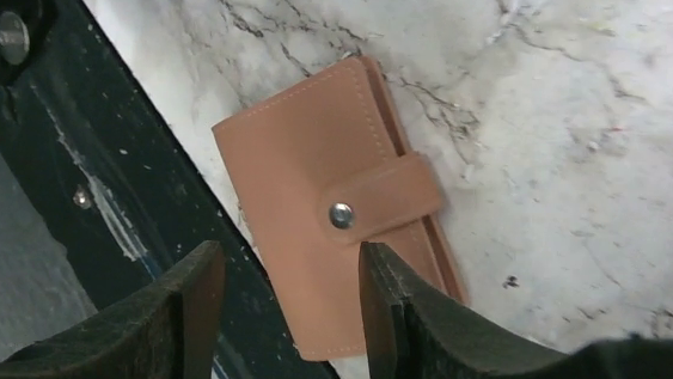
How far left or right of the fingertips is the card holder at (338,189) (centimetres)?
right 1.5 centimetres
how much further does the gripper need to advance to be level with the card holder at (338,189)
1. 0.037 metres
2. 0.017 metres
1
